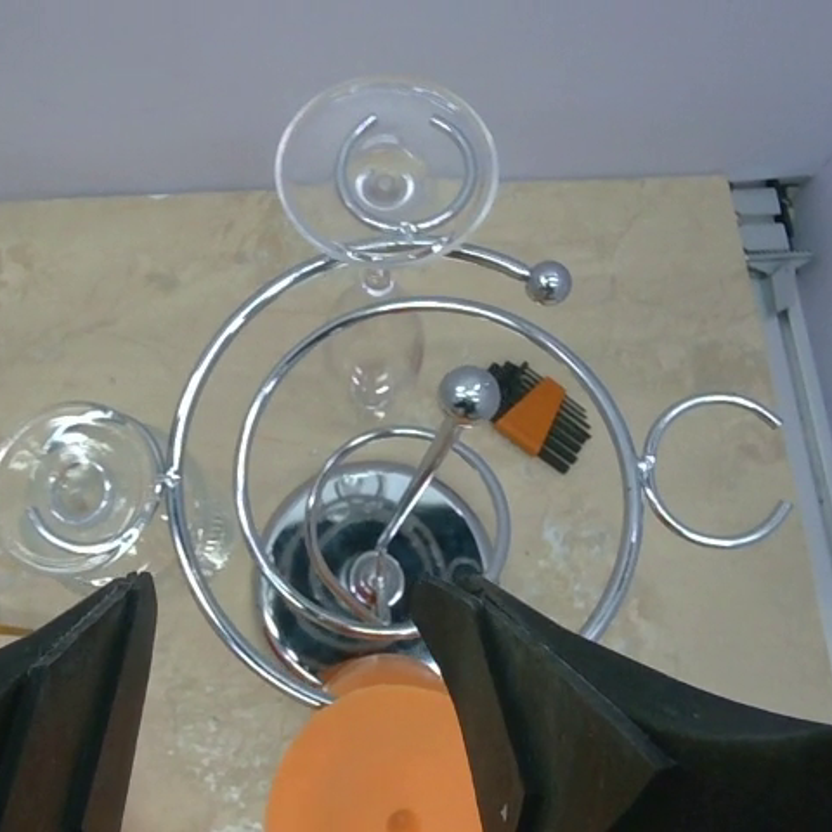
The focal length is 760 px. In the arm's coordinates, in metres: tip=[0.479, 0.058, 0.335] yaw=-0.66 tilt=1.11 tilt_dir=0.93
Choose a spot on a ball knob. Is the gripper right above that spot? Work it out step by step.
Ball knob: at (467, 389)
Spot straight below the gripper: (328, 620)
Offset right in the picture ≈ 0.036 m
Offset up in the picture ≈ 0.040 m
Picture right, in the arm's axes = (cos(yaw), sin(yaw)) = (cos(-0.66), sin(-0.66)) = (0.790, -0.613)
Picture up, in the arm's axes = (-sin(yaw), cos(yaw)) = (0.613, 0.790)
Move = offset right × picture right + offset up × picture up = 0.036 × (0.790, -0.613) + 0.040 × (0.613, 0.790) = (0.053, 0.010) m
Goal = tip + move = (0.479, 0.058) + (0.053, 0.010) = (0.532, 0.068) m
Distance to move = √(0.053² + 0.010²) = 0.054 m
Lined up (within 0.02 m)? 0.054 ≥ 0.02, so no
